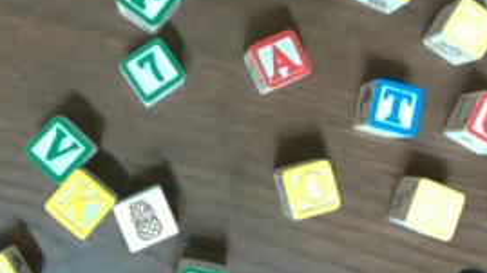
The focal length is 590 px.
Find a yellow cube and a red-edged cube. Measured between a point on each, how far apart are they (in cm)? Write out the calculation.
Yellow cube: pixel (80, 205), depth ≈ 34.2 cm
Red-edged cube: pixel (277, 58), depth ≈ 35.8 cm
Gap in the image plane ≈ 14.5 cm
Depth gap = 35.8 - 34.2 = 1.6 cm
Distance = √(gap in the image plane² + depth gap²) = √(14.5² + 1.6²) = 14.6 cm
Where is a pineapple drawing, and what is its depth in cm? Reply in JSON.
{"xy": [147, 225], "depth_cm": 34.3}
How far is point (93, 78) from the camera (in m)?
0.381
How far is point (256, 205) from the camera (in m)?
0.378
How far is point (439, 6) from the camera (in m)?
0.399
